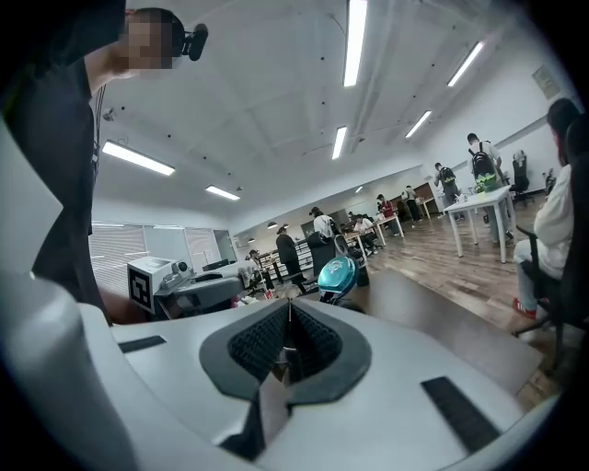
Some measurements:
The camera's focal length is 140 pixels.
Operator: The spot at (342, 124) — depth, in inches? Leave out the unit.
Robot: 128.0
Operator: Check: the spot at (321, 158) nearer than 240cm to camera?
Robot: Nope.
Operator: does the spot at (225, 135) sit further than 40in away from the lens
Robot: Yep.
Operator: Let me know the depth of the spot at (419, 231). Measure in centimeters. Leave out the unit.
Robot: 345.6
